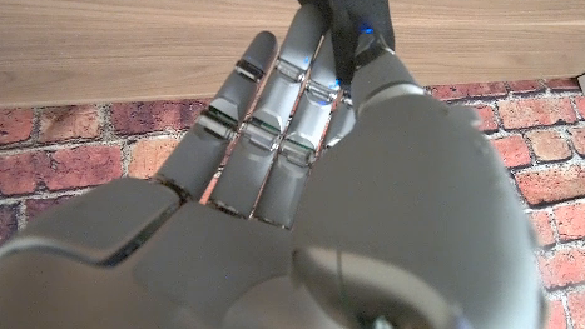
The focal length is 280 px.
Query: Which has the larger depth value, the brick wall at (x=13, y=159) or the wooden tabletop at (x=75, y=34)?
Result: the brick wall
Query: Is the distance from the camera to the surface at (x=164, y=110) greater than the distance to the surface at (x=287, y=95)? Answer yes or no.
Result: yes
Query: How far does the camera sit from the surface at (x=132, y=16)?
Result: 11.0 inches
